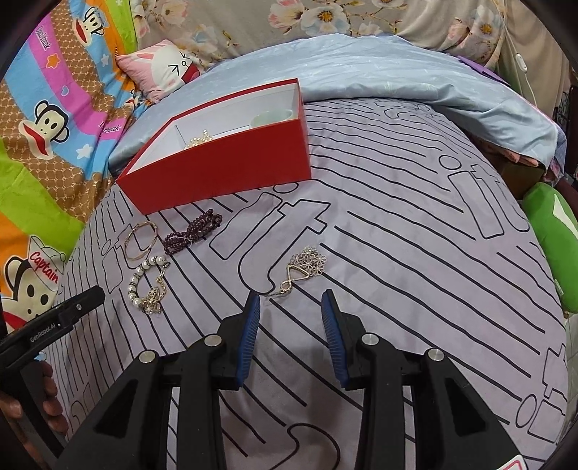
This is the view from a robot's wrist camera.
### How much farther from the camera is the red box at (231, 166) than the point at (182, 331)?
around 4.8 centimeters

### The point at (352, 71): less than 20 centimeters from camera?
no

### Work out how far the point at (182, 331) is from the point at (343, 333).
around 13.3 centimeters

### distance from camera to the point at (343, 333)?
around 8.3 centimeters

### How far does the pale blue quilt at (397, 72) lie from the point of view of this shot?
around 32.9 centimeters

